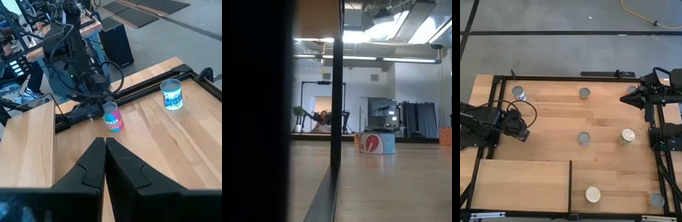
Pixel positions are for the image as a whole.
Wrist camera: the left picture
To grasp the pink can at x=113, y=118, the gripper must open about 6 centimetres.
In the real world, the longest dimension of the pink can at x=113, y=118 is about 11 centimetres.
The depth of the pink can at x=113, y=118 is 68 centimetres.
